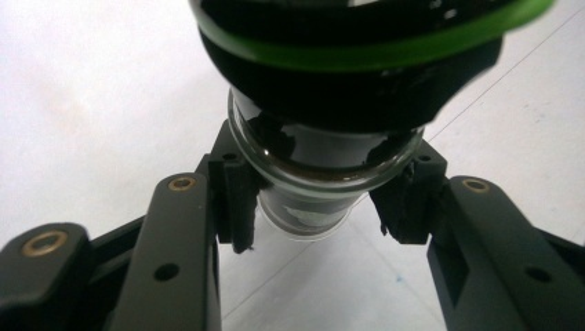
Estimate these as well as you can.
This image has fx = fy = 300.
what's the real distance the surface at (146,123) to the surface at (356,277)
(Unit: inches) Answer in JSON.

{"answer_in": 5.9}

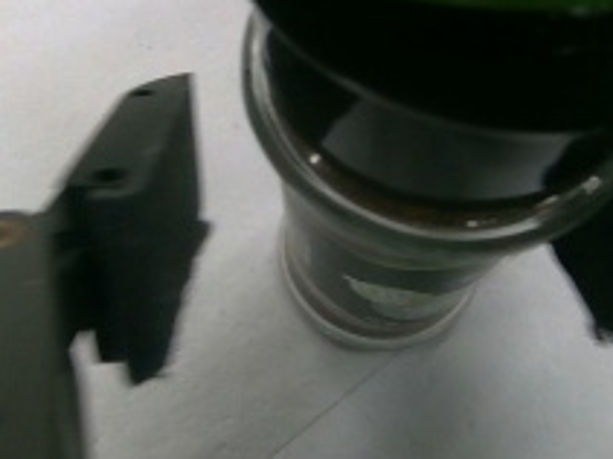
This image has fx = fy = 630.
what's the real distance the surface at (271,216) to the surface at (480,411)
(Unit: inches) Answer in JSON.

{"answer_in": 2.3}

